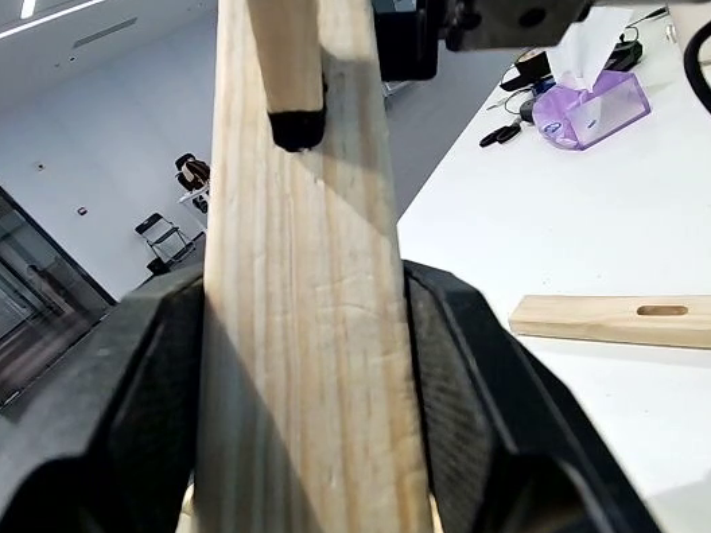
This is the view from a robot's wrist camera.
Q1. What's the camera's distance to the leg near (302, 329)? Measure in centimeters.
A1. 7.8

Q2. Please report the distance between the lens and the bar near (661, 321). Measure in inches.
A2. 13.3

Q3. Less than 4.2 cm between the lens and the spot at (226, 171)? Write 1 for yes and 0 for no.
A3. 0

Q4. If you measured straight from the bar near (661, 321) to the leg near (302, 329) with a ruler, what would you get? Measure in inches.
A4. 14.3

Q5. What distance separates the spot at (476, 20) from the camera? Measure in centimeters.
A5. 12.9

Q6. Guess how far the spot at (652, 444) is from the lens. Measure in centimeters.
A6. 28.4

